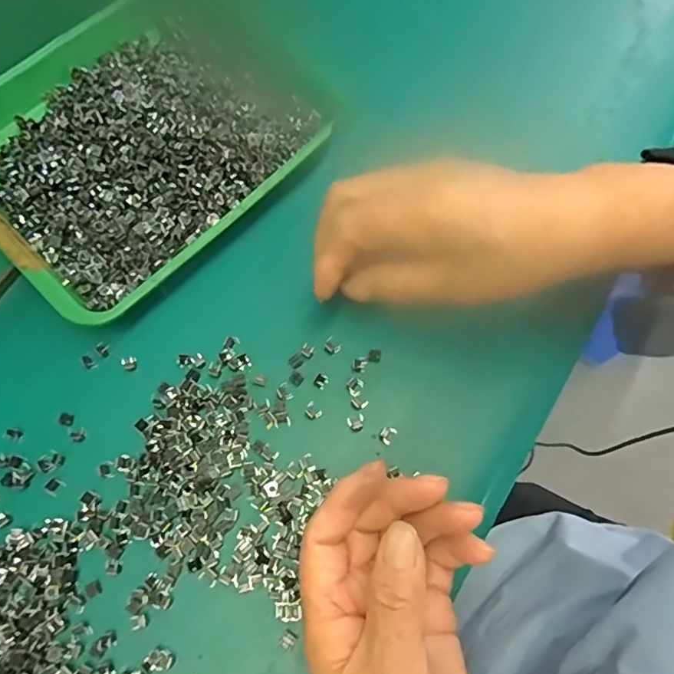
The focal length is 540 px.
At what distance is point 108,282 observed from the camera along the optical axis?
30.3 cm

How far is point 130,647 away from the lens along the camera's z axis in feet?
0.787

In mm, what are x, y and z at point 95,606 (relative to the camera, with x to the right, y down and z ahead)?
(-118, 132, 246)

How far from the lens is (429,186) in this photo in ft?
0.780

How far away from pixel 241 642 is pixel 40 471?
13.7cm

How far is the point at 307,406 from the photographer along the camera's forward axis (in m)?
0.284

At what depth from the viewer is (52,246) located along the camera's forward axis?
310mm

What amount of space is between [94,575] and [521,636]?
0.295 m

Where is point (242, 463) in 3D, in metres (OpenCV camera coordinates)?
(-0.049, 0.066, 0.272)

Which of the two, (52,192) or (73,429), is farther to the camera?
(52,192)

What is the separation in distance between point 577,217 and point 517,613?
0.977 feet

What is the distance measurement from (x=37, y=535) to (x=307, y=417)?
149 millimetres

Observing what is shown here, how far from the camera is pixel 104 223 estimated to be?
31.1 cm

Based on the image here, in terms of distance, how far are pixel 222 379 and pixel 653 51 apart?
35.8cm

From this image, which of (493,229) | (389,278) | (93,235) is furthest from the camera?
(93,235)

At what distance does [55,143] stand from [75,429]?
0.573 ft

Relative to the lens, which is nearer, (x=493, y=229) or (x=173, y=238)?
(x=493, y=229)

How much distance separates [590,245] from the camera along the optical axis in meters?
0.242

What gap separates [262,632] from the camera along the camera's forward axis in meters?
0.241

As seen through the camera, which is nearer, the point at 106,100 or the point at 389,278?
the point at 389,278

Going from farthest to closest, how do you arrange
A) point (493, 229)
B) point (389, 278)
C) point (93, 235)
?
point (93, 235), point (389, 278), point (493, 229)

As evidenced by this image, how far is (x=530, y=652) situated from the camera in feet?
1.179

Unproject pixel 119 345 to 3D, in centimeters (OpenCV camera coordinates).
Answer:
(-12.4, 0.5, 29.8)
